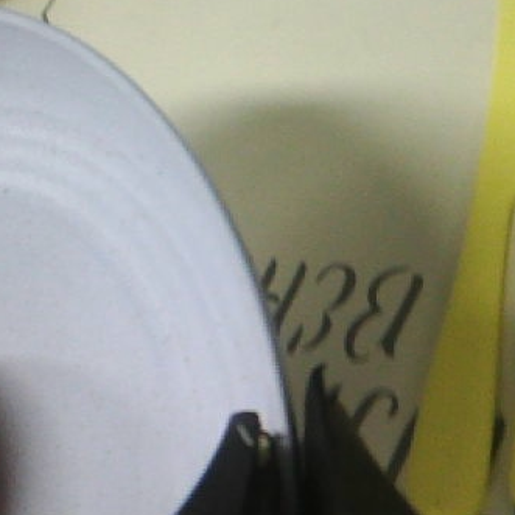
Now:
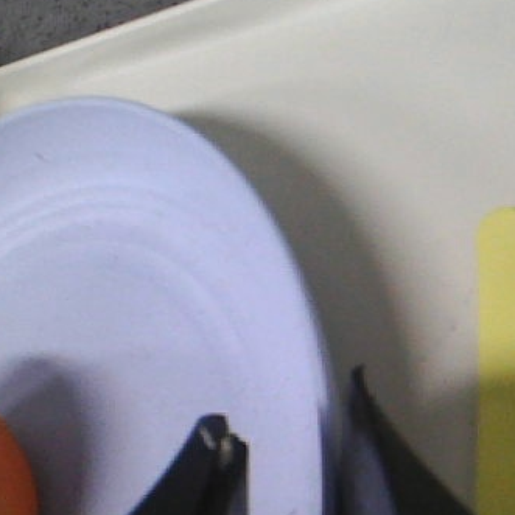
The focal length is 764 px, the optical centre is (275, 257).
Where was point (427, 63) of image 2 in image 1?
out of view
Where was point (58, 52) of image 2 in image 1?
out of view
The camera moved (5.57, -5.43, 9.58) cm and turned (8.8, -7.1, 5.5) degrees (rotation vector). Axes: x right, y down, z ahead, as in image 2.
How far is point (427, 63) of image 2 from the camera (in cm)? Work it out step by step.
Same point in image 1: out of view, so can't triangulate
Estimated depth ≈ 18.3 cm
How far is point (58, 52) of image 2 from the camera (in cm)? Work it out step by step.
Same point in image 1: out of view, so can't triangulate
Estimated depth ≈ 26.2 cm
